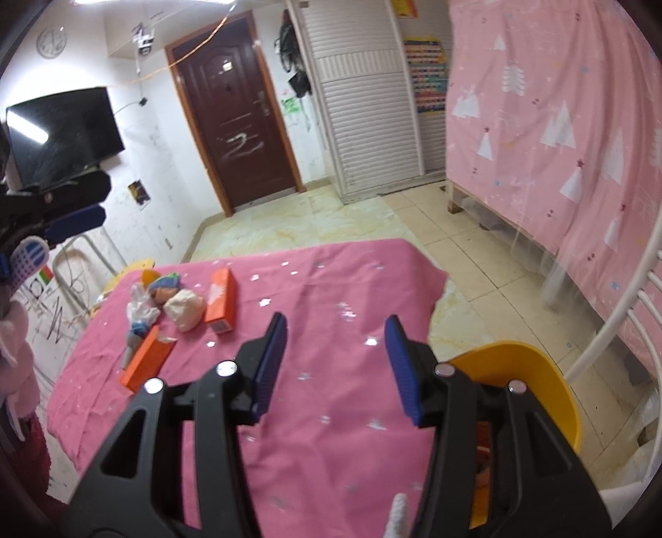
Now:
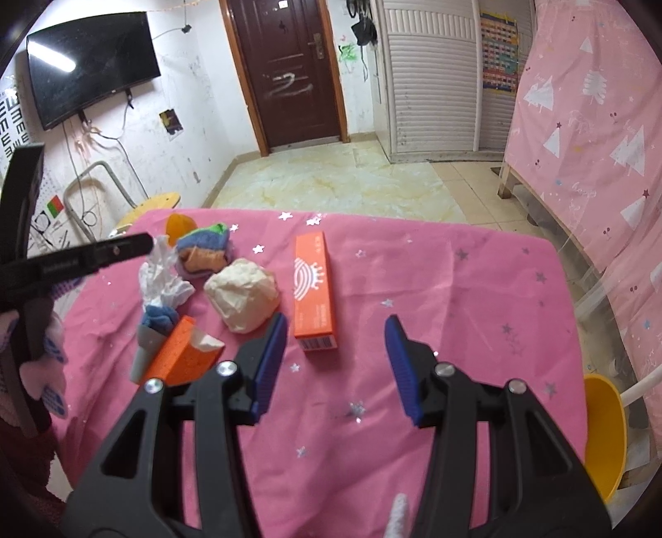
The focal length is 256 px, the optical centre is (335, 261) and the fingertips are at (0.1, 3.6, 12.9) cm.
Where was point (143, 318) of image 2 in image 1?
[130, 330]
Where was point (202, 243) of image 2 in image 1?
[164, 284]
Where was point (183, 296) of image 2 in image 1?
[154, 317]
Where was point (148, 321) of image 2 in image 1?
[132, 332]
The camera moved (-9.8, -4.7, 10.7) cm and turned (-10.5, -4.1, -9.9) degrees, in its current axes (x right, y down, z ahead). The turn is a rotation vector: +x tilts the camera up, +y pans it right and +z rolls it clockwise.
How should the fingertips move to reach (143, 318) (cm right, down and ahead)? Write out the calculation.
In image 1: (130, 330)
Lens distortion: large, but it has little effect on this depth
Corrected for the turn = (130, 330) rotated by (10.5, 4.1, 9.9) degrees = (158, 248)
Disparity in y = 248 − 318 = -70 px
Pixels from centre = 248 − 261 = -13 px
Depth = (focal length × move down − pixels from centre × move ahead) ÷ disparity = (256 × (-4.7) − (-13) × 10.7) ÷ (-70) = (-1203.2 − (-139.1)) ÷ (-70) = -1064.1 ÷ (-70) = 15.2 cm
Right of the camera ≈ -14.8 cm
Down from the camera ≈ 4.4 cm
Offset = (right, down, depth) − fingertips = (-14.8, 4.4, 15.2) − (0.1, 3.6, 12.9) = (-14.9, 0.8, 2.3) cm
Between the fingers? no
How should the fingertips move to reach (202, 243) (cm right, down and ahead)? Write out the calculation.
In image 1: (164, 284)
Lens distortion: large, but it has little effect on this depth
Corrected for the turn = (164, 284) rotated by (10.5, 4.1, 9.9) degrees = (190, 210)
Disparity in y = 210 − 243 = -33 px
Pixels from centre = 210 − 261 = -51 px
Depth = (focal length × move down − pixels from centre × move ahead) ÷ disparity = (256 × (-4.7) − (-51) × 10.7) ÷ (-33) = (-1203.2 − (-545.7)) ÷ (-33) = -657.5 ÷ (-33) = 19.9 cm
Right of the camera ≈ -11.6 cm
Down from the camera ≈ -1.6 cm
Offset = (right, down, depth) − fingertips = (-11.6, -1.6, 19.9) − (0.1, 3.6, 12.9) = (-11.7, -5.2, 7.0) cm
Between the fingers? no
